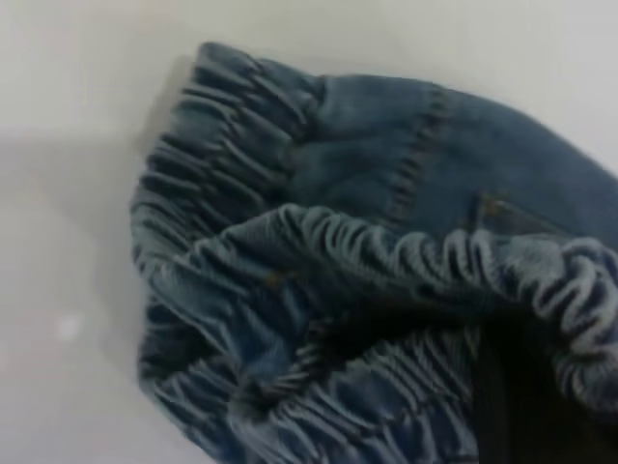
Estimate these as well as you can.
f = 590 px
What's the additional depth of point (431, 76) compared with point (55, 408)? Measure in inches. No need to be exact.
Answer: about 3 inches
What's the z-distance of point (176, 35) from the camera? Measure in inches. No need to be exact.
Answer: about 8 inches
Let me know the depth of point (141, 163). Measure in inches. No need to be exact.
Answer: about 8 inches
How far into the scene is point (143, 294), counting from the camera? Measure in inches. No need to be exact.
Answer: about 8 inches
